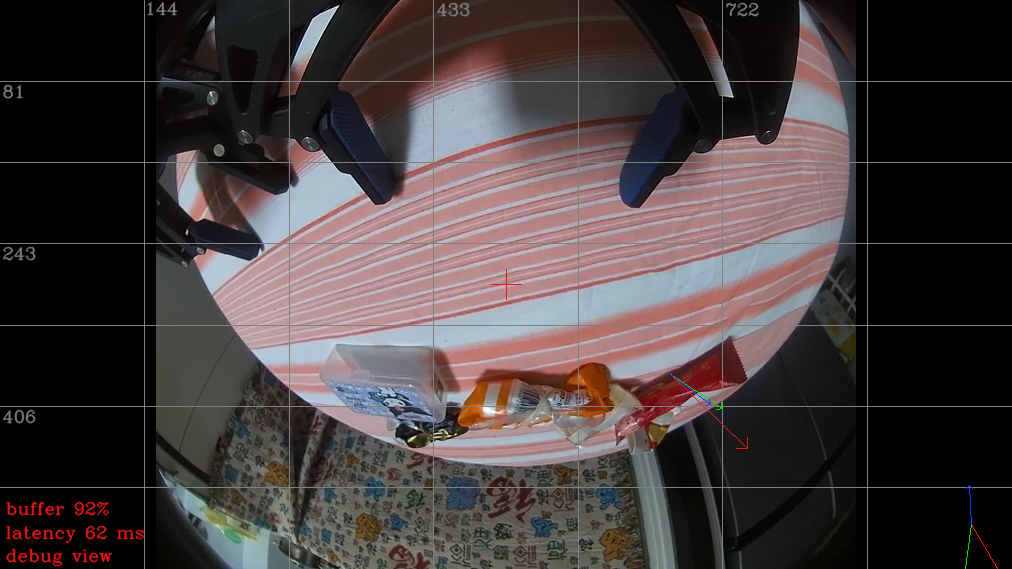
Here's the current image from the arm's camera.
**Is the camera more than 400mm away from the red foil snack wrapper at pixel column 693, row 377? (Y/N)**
N

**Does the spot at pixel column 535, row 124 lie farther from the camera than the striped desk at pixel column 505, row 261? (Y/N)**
N

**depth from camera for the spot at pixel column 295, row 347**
The spot at pixel column 295, row 347 sits about 184mm away.

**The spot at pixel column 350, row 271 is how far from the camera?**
135mm or so.

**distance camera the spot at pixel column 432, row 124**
Estimated at 93mm.

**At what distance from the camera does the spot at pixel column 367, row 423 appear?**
267mm.

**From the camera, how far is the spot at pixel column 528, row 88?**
It's 85mm away.

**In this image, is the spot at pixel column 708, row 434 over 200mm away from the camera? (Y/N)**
Y

